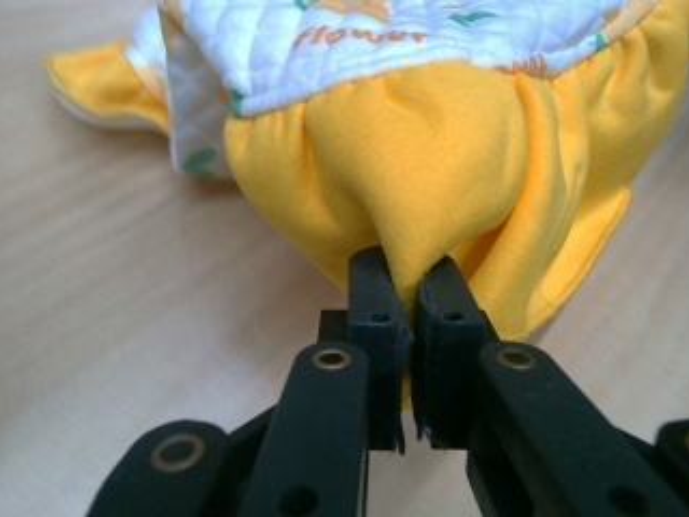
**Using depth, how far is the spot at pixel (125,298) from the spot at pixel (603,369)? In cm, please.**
18.0 cm

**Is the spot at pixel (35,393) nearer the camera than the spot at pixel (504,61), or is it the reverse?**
the spot at pixel (504,61)

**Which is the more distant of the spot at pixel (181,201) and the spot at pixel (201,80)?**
the spot at pixel (181,201)

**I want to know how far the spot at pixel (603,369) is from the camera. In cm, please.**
18.1 cm

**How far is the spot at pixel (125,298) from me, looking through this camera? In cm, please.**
15.9 cm

